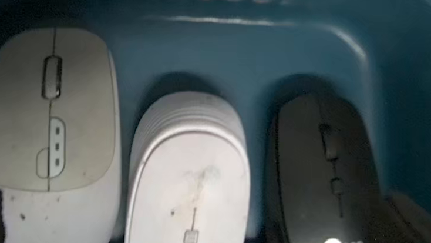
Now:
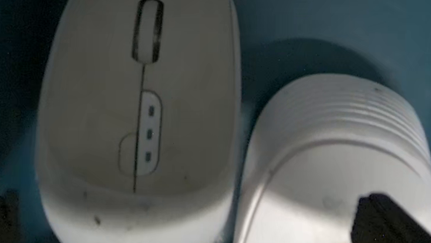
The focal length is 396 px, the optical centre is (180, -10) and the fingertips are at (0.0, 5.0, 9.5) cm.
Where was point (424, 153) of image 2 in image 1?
[238, 132]
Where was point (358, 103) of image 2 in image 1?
[196, 106]
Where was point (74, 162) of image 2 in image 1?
[3, 176]
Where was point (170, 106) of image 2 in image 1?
[70, 126]
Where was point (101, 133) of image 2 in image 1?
[22, 152]
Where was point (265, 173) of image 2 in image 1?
[141, 164]
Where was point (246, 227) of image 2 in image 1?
[132, 204]
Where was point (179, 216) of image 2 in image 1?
[83, 203]
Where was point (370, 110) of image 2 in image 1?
[204, 110]
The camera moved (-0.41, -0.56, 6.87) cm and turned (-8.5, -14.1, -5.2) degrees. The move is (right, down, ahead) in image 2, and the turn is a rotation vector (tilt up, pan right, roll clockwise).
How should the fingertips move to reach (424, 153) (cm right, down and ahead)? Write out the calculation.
Same point in image 1: (238, 132)
Lens distortion: small
Without the rotation = (238, 132) rotated by (8.5, 14.1, 5.2) degrees = (327, 84)
Parallax in x = 327 - 424 = -97 px
Pixels from centre = 327 - 180 = 147 px
Depth = (focal length × move right - pixels from centre × move ahead) / parallax = (396 × (-0.41) - 147 × 6.87) / (-97) = (-162.36 - 1009.89) / (-97) = -1172.25 / (-97) = 12.1 cm
Right of the camera ≈ 7.5 cm
Down from the camera ≈ 4.7 cm
From the fingertips = (right, down, depth) - fingertips = (7.5, 4.7, 12.1) - (0.0, 5.0, 9.5) = (7.5, -0.3, 2.6) cm
Is that point where the fingertips would close? no
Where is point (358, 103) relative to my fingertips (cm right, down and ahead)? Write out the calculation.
Same point in image 1: (196, 106)
Lens distortion: small
Without the rotation = (196, 106) rotated by (8.5, 14.1, 5.2) degrees = (286, 53)
Parallax in x = 286 - 358 = -72 px
Pixels from centre = 286 - 180 = 106 px
Depth = (focal length × move right - pixels from centre × move ahead) / parallax = (396 × (-0.41) - 106 × 6.87) / (-72) = (-162.36 - 728.22) / (-72) = -890.58 / (-72) = 12.4 cm
Right of the camera ≈ 5.6 cm
Down from the camera ≈ 3.3 cm
From the fingertips = (right, down, depth) - fingertips = (5.6, 3.3, 12.4) - (0.0, 5.0, 9.5) = (5.6, -1.7, 2.9) cm
Is that point where the fingertips would close? no
